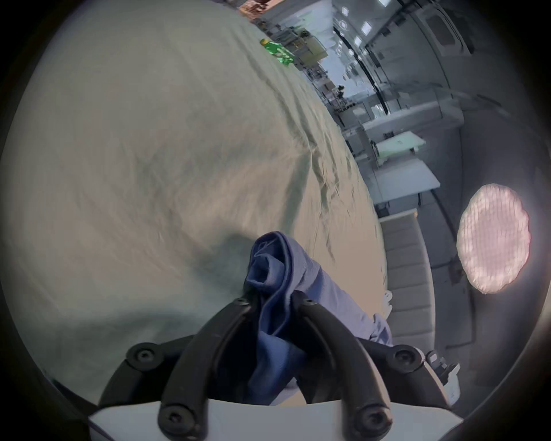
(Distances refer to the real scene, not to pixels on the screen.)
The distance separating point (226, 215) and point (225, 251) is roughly 3.2 cm.
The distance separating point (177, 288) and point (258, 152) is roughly 17.5 cm.
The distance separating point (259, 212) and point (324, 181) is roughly 23.0 cm.
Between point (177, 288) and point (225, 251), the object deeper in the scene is point (225, 251).
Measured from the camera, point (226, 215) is 13.9 cm away.
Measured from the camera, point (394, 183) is 266.6 cm away.
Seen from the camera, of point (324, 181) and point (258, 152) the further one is point (324, 181).
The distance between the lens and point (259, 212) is 17.3 cm.
